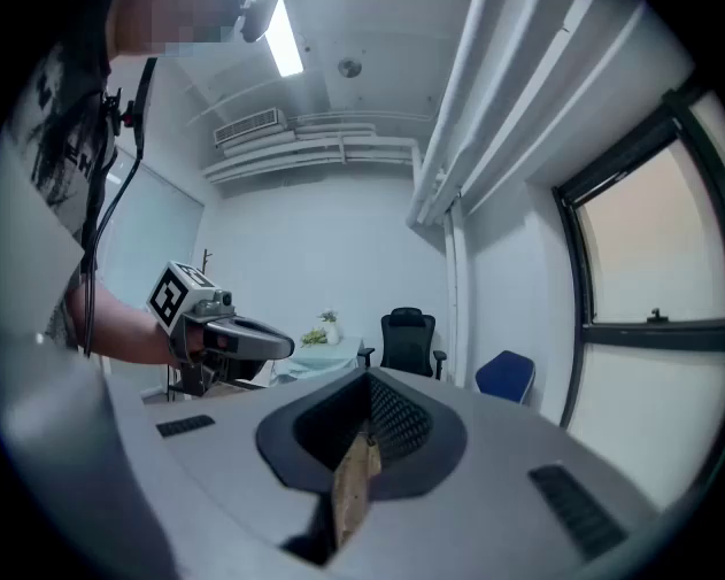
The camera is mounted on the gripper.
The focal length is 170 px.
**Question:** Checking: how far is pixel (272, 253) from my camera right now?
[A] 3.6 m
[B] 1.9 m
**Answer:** [B] 1.9 m

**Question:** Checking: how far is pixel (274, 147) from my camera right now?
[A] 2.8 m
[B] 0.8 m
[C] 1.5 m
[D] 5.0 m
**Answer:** [C] 1.5 m

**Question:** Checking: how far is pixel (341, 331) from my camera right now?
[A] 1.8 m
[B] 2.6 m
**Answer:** [A] 1.8 m

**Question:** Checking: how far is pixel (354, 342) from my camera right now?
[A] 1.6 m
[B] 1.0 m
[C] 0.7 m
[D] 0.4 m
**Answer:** [A] 1.6 m

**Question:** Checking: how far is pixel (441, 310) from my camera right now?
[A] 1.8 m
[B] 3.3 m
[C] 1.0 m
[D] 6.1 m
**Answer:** [A] 1.8 m

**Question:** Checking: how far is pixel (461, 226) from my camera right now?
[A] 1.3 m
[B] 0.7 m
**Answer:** [A] 1.3 m

